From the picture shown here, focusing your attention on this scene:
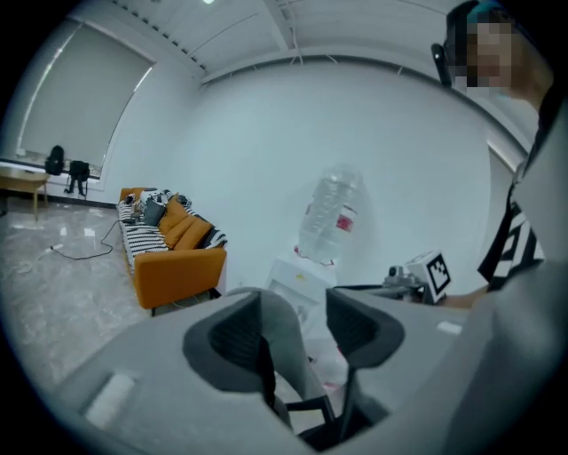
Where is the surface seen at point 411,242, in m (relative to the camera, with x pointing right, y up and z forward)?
(0.739, -0.093, 0.635)

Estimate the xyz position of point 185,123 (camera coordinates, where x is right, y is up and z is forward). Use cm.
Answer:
(-180.2, 179.9, 165.2)

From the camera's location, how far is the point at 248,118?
1093 millimetres

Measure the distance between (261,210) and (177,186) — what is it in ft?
4.75

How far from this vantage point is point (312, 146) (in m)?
0.85

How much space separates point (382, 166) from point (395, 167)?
89 mm

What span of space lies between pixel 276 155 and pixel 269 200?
35.9 cm

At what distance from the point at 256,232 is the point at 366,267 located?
78.3 centimetres

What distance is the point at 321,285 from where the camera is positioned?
1.799 ft

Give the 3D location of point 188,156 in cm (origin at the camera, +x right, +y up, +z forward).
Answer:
(-133.8, 94.1, 144.0)

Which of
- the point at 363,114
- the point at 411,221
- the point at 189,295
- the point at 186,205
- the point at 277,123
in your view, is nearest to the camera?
the point at 411,221

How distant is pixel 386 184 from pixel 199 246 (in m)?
1.47

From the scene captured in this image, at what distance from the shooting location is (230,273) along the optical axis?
1073 mm

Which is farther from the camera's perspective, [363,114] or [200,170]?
[200,170]

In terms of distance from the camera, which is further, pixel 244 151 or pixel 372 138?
pixel 244 151

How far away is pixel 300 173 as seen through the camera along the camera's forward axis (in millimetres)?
885

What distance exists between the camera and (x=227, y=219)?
1105 millimetres

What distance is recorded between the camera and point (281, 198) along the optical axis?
93.0 centimetres

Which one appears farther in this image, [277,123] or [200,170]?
[200,170]

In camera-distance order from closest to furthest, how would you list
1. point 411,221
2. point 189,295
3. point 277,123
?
point 411,221 → point 189,295 → point 277,123

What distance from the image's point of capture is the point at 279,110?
962 millimetres

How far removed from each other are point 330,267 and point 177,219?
4.617ft

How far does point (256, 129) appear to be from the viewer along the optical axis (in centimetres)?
103.7
